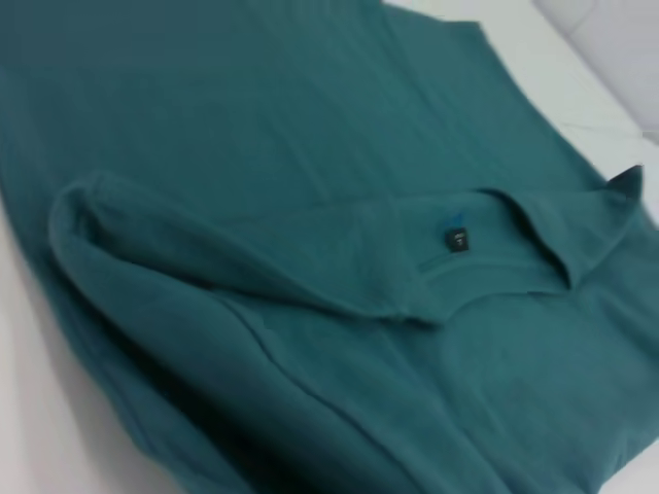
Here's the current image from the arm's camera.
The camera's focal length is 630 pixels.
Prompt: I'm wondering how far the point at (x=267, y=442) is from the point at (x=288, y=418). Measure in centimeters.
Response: 1.2

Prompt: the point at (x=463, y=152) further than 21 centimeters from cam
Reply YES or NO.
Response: YES

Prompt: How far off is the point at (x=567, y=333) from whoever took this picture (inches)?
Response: 15.3

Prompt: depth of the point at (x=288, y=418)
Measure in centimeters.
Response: 23.1

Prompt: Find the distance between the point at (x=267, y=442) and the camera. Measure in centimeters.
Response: 23.3

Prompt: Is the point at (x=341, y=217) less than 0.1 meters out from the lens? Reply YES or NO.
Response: NO

